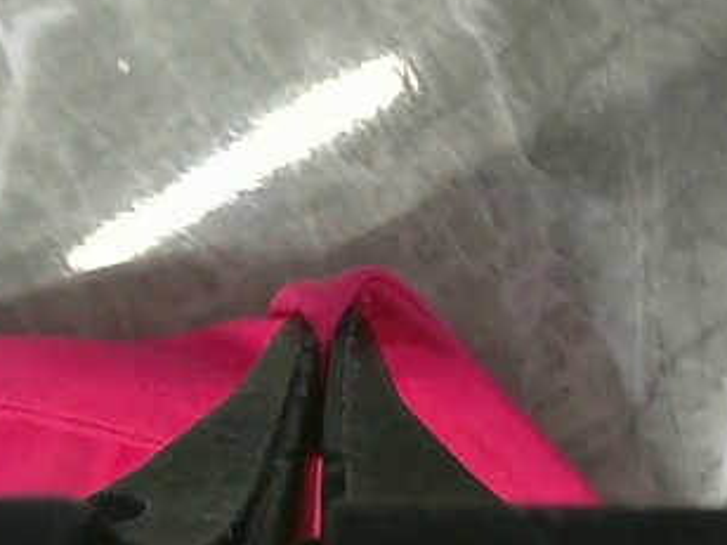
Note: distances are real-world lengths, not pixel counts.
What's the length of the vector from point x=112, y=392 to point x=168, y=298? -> 3.0 cm.
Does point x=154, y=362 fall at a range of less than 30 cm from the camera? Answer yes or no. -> Yes.
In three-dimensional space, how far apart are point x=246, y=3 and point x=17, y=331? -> 10.6 cm.
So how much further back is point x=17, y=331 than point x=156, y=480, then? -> 15.1 cm.
